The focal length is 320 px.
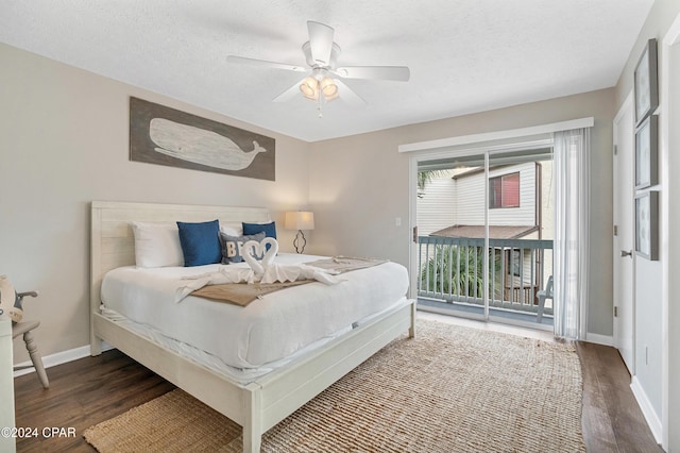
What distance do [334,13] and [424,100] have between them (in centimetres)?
168

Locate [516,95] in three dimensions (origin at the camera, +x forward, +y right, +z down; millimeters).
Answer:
(3168, 1760, -1305)

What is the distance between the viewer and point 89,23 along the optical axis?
205cm

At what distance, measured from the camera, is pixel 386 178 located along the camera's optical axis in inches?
169

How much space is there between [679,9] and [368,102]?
2.30 m

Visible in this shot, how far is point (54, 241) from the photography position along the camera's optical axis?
98.8 inches

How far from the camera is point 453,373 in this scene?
7.75 feet

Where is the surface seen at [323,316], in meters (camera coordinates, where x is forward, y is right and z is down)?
(1.92, -0.10, 0.54)

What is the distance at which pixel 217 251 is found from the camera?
309 centimetres

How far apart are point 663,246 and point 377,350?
1.81m

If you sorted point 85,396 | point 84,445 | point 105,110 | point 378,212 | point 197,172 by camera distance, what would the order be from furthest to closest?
point 378,212 → point 197,172 → point 105,110 → point 85,396 → point 84,445

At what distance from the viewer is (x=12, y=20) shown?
6.61ft

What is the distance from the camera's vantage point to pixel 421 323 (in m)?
3.52

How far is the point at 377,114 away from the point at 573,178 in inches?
82.7

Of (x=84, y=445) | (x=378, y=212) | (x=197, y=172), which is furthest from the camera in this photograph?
(x=378, y=212)

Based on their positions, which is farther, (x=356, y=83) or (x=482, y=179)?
(x=482, y=179)

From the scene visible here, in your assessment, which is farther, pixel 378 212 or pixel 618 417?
pixel 378 212

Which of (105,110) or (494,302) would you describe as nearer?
(105,110)

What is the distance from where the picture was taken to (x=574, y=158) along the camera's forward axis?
3.06 m

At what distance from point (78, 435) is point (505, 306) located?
13.8 ft

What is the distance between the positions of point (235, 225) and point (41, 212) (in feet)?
5.23

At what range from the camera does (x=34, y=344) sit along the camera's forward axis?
2.13 m

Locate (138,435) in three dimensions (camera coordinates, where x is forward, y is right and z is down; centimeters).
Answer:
(166, -105, 109)
